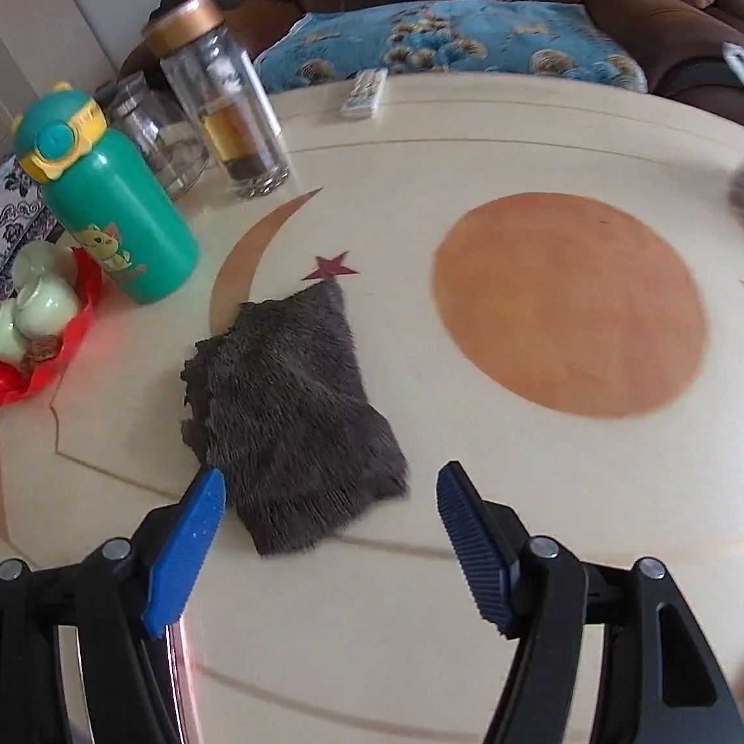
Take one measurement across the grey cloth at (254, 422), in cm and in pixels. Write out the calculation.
Real size ≈ 10.4 cm
Endpoints: (185, 444), (365, 389)
Size in pixels = √((365 - 185)² + (444 - 389)²) = 188 px
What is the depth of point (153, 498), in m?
0.231
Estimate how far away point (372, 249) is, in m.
0.281
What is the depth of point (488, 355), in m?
0.220
